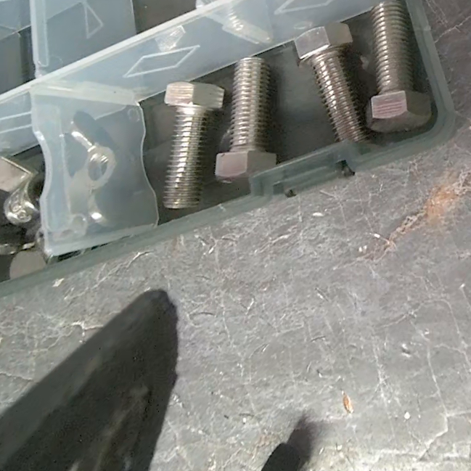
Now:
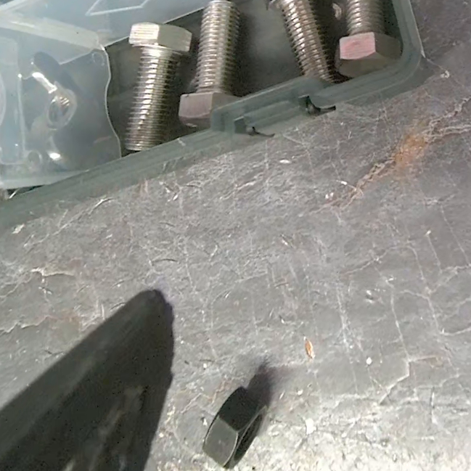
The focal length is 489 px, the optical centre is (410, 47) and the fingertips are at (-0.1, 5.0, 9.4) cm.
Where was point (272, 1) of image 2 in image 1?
[303, 59]
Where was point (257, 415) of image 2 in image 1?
out of view
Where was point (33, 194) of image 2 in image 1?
[77, 257]
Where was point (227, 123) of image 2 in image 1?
[266, 187]
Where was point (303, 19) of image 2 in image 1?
[334, 77]
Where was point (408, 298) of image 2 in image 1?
[444, 352]
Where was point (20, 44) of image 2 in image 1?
[62, 108]
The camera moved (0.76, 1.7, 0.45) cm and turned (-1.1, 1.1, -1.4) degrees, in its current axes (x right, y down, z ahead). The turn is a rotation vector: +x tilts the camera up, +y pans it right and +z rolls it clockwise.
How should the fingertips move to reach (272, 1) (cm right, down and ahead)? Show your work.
In image 1: (303, 59)
Lens distortion: small, but non-square pixels can throw off triangulation
Depth by eye ≈ 19.8 cm
Right of the camera ≈ -5.6 cm
Down from the camera ≈ -1.7 cm
Offset = (right, down, depth) - fingertips = (-5.6, -1.7, 19.8) - (-0.1, 5.0, 9.4) = (-5.5, -6.7, 10.4) cm
Would closing now pinch that exact spot? no
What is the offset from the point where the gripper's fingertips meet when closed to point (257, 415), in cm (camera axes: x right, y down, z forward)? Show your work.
In image 1: out of view, so can't triangulate
Depth by eye ≈ 18.0 cm
Right of the camera ≈ -5.6 cm
Down from the camera ≈ 12.8 cm
Offset = (right, down, depth) - fingertips = (-5.6, 12.8, 18.0) - (-0.1, 5.0, 9.4) = (-5.5, 7.8, 8.6) cm
Would closing now pinch that exact spot? no
